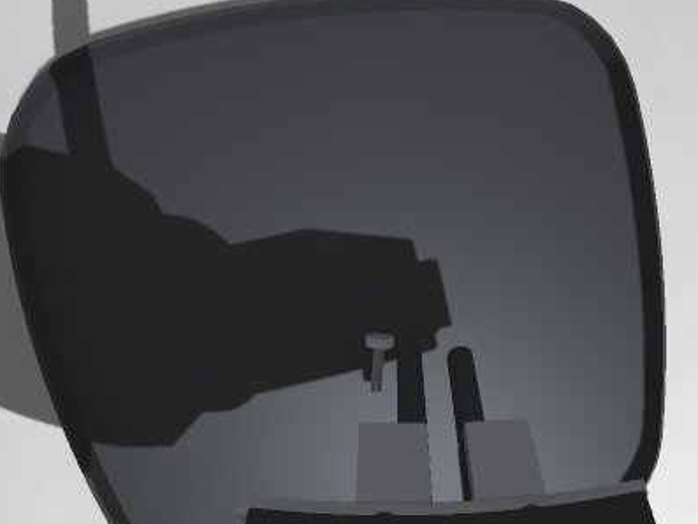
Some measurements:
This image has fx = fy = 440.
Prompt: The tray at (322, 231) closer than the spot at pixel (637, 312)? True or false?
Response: True.

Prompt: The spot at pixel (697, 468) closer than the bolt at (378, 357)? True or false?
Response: False.

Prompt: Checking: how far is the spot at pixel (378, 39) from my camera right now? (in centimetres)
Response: 14.7 centimetres.

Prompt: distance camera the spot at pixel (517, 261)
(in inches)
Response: 6.4 inches.

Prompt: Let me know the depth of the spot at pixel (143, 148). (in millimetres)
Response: 135 millimetres.

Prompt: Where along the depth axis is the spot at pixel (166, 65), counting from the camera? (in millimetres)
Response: 133 millimetres.

